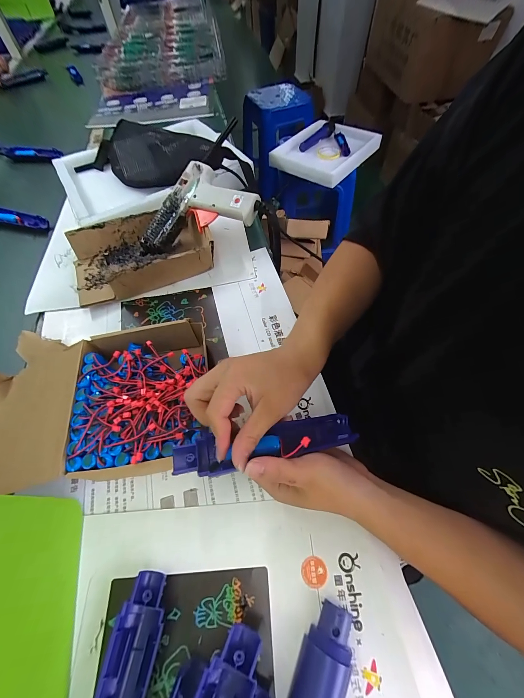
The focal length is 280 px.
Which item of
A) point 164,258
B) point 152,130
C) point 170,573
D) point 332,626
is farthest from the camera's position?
point 152,130

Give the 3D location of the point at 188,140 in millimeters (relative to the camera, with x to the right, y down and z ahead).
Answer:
(-146, -414, 550)

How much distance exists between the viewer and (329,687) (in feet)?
0.666

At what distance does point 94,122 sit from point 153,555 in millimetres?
1016

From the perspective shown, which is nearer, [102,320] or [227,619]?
[227,619]

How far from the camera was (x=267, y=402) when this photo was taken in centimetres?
24.3

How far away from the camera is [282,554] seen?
262 millimetres

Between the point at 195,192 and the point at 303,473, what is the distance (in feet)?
1.436

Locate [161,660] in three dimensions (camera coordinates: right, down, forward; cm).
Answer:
(-8.3, 25.7, 22.9)

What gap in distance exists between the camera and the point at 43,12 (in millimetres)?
1351

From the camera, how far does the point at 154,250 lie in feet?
1.499

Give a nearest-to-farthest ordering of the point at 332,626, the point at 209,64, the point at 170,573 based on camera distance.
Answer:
the point at 332,626 → the point at 170,573 → the point at 209,64

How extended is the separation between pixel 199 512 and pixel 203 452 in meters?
0.085

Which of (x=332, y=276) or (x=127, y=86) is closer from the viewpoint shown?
(x=332, y=276)

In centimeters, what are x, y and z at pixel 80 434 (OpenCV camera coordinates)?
(-18.3, 8.6, 28.0)

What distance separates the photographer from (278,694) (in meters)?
0.215

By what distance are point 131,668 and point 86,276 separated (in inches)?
18.72

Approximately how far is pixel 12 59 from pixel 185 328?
4.896 ft

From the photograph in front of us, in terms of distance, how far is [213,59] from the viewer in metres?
0.832

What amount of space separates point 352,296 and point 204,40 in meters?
1.126

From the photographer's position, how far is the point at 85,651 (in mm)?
233

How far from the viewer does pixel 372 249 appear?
12.49 inches

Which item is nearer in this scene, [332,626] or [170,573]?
[332,626]
